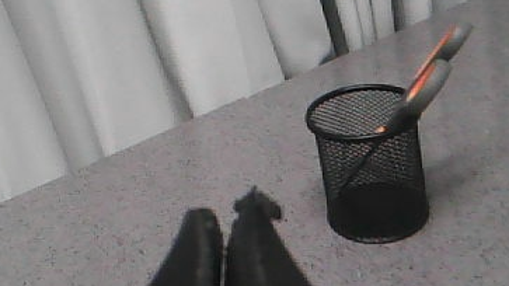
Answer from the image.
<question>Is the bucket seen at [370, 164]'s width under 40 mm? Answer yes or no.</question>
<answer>No</answer>
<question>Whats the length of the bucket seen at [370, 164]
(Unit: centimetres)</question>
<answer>around 12.3 cm</answer>
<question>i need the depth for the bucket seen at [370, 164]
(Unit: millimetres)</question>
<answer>It's about 512 mm away.</answer>
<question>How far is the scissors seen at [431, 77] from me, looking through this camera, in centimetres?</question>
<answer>Approximately 48.5 cm.</answer>
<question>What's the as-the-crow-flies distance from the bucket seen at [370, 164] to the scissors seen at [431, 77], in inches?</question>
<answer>Looks like 3.1 in.</answer>
